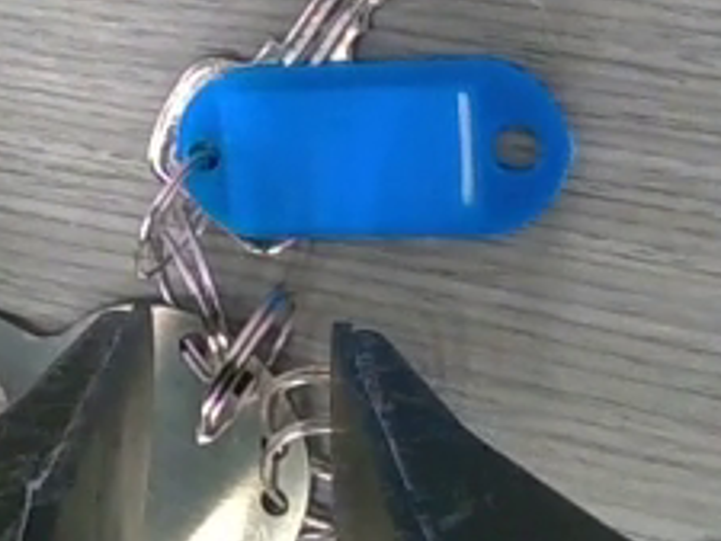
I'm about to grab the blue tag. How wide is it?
2.1 centimetres
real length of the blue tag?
4.8 centimetres
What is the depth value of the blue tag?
14.7 centimetres
